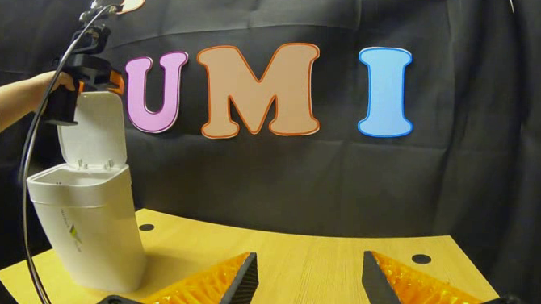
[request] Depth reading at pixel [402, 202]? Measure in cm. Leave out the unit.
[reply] 68
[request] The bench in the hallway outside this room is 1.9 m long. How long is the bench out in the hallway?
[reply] 1.9 m
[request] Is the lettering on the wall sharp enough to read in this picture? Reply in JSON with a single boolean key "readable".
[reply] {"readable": true}
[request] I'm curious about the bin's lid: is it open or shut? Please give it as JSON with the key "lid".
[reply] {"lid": "open"}
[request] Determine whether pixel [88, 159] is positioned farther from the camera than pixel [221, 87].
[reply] nope
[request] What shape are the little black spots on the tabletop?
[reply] Round
